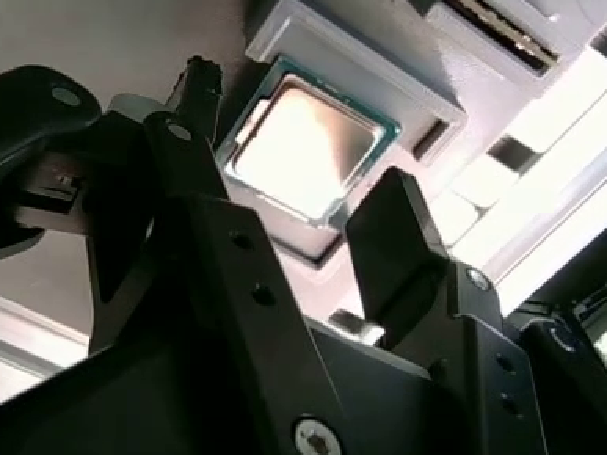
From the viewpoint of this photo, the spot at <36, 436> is 6.0 cm away.
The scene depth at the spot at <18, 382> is 23.0 cm.
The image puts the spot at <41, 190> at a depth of 10.5 cm.
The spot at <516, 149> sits 19.0 cm from the camera.
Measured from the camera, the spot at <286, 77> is 14.9 cm away.
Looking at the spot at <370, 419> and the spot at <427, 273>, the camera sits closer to the spot at <370, 419>.
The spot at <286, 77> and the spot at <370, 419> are 9.1 cm apart.
